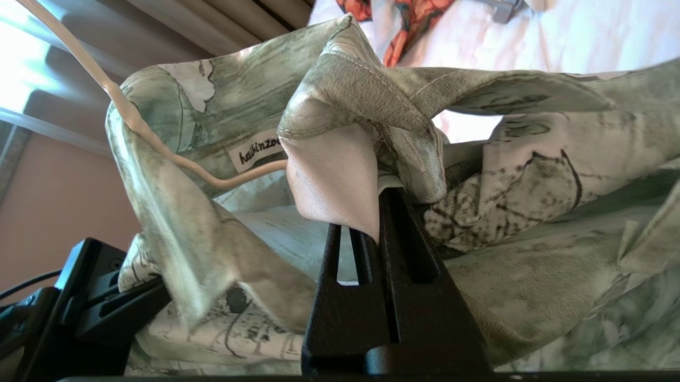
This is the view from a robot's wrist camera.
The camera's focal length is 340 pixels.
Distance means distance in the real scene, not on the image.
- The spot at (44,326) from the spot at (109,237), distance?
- About 55.9 in apart.
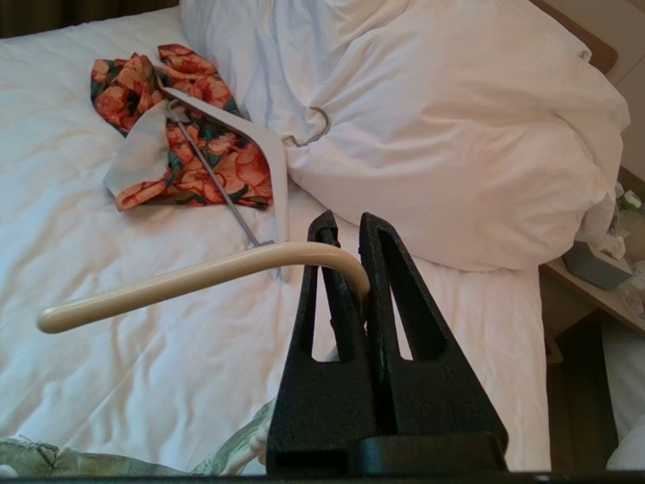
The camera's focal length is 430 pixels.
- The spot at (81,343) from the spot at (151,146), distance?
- About 13.7 in apart.
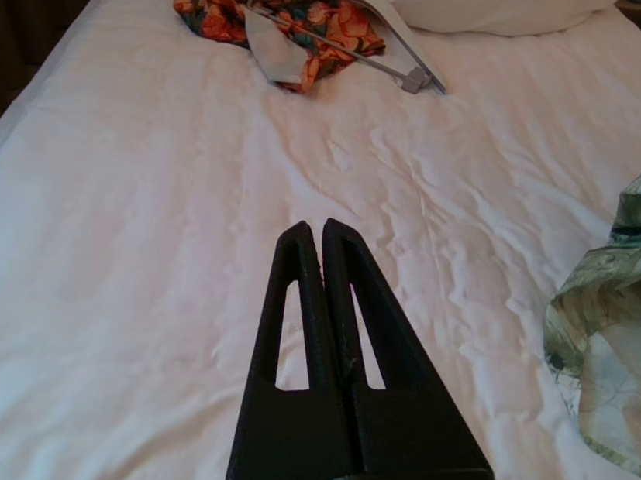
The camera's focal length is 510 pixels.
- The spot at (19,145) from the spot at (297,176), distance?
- About 13.6 in apart.
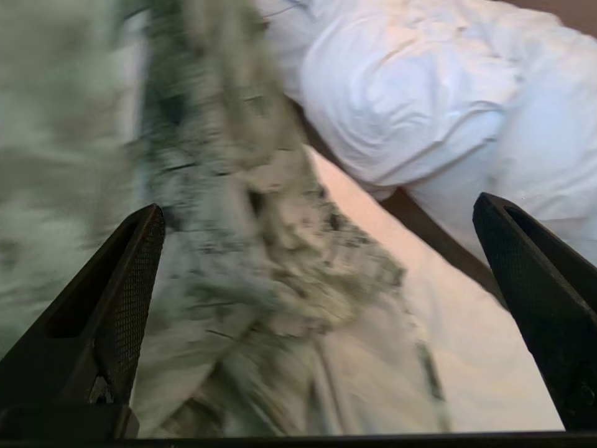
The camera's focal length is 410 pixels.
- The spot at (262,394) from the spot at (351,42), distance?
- About 38.6 in apart.
